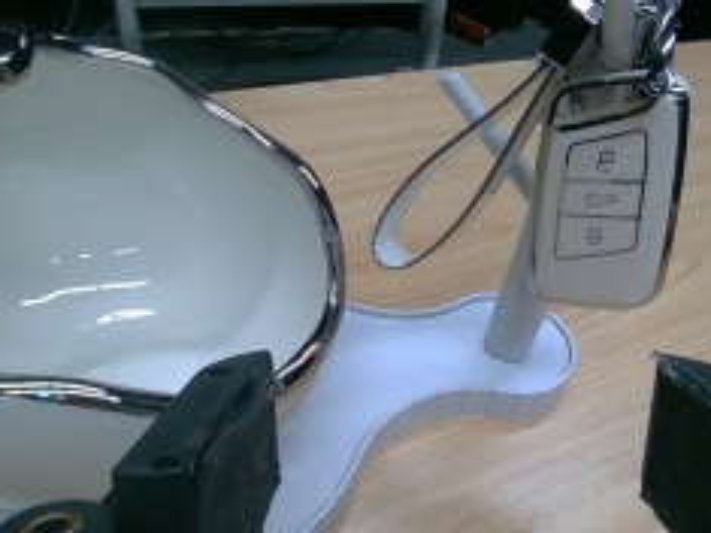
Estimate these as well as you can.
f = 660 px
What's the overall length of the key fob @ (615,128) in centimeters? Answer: 6.2 cm
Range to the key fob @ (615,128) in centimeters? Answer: 17.1 cm
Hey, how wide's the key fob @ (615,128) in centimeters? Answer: 3.8 cm
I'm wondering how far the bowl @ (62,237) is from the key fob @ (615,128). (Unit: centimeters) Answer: 17.7 cm
